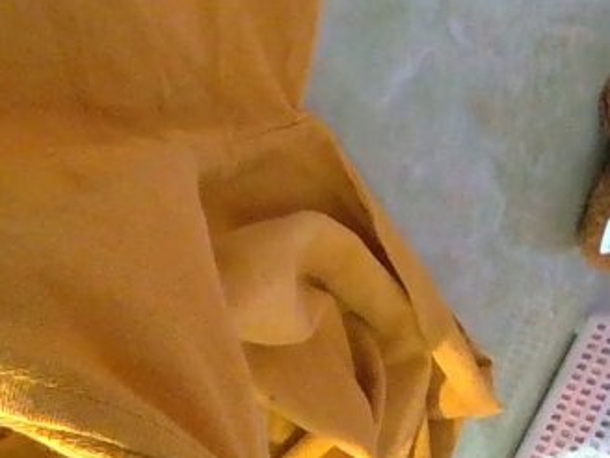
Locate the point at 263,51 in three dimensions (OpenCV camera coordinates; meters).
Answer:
(-0.015, -0.061, 0.258)

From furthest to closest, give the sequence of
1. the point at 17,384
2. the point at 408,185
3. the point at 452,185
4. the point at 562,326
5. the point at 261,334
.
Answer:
the point at 562,326, the point at 452,185, the point at 408,185, the point at 261,334, the point at 17,384

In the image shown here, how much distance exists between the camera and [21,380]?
111mm

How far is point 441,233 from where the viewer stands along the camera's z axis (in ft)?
1.377

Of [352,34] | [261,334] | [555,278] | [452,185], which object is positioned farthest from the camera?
[555,278]

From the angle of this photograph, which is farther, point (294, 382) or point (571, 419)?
point (571, 419)

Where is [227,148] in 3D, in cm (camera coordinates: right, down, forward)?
(-2.7, -2.7, 25.1)

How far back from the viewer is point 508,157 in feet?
1.511

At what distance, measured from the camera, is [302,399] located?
0.257 m

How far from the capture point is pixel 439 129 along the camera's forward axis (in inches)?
15.10

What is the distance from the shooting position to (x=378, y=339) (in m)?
0.316

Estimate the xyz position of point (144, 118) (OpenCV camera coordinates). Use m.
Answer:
(-0.049, -0.033, 0.223)

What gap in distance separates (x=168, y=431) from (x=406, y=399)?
228 mm

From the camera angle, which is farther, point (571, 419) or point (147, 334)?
point (571, 419)

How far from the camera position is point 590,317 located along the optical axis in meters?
0.697

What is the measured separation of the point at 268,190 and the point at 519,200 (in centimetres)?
27.0

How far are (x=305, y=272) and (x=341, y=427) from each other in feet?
0.195

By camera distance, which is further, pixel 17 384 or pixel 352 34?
pixel 352 34

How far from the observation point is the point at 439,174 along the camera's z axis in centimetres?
39.8

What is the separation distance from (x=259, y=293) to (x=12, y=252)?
0.121 meters

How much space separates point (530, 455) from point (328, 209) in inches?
17.88

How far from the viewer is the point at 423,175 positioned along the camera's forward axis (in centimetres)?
38.4

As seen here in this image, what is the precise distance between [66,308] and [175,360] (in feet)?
0.071
